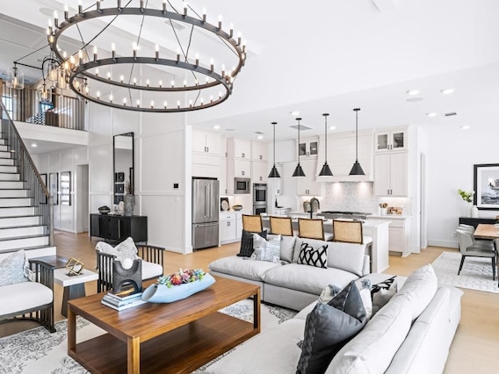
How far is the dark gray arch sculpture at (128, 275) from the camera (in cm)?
280.9
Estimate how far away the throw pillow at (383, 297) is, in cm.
230.5
